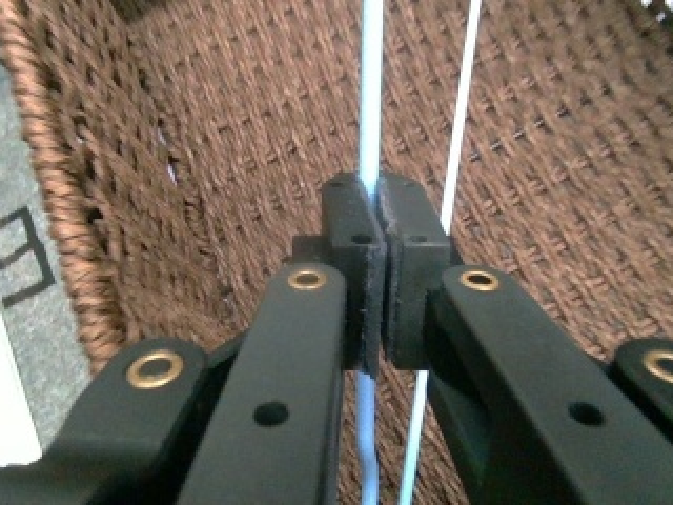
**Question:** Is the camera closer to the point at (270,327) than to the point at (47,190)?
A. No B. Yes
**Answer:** B

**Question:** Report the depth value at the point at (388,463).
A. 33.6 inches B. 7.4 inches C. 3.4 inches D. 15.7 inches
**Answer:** B

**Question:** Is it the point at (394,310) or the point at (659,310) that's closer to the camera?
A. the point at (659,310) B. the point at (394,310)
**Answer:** B

